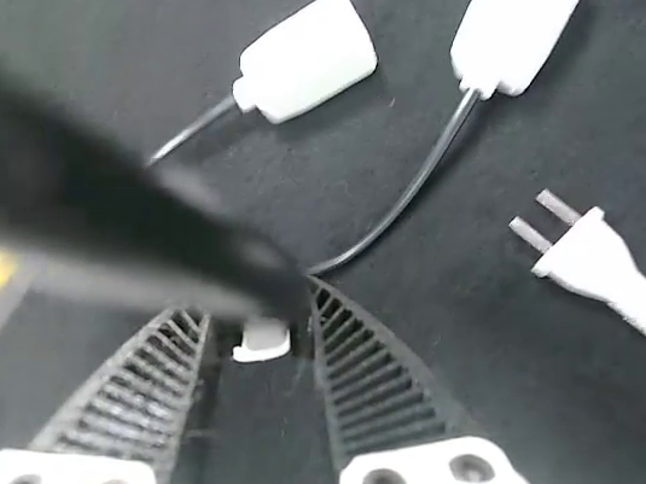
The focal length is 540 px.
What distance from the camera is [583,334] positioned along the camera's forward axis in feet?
0.609

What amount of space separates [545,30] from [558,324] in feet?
0.344

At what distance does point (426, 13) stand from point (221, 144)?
0.106m

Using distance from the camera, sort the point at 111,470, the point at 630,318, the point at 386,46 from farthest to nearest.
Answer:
the point at 386,46 → the point at 630,318 → the point at 111,470

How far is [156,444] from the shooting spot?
84 mm

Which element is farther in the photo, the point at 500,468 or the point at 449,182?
the point at 449,182

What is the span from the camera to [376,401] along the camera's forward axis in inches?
3.66

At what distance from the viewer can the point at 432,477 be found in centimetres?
7.8

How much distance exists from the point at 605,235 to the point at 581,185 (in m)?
0.021

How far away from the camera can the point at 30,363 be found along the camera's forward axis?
0.835ft

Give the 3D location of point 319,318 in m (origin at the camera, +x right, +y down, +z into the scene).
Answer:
(-0.001, 0.016, 0.116)

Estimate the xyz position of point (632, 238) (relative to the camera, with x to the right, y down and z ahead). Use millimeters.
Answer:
(104, -1, 188)

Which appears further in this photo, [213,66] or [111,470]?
[213,66]

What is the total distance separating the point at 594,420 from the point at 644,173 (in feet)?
0.281

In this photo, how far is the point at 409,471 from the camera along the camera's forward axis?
79 mm

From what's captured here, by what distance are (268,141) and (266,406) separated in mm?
112

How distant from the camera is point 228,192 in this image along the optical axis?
0.241 meters

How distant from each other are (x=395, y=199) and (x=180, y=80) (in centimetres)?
12.7

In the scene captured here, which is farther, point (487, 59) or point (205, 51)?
point (205, 51)

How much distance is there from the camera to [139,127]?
10.43 inches

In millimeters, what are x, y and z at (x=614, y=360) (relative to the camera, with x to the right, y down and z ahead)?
(94, 38, 181)

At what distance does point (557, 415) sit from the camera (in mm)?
181

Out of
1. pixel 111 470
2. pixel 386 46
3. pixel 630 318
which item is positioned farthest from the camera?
pixel 386 46
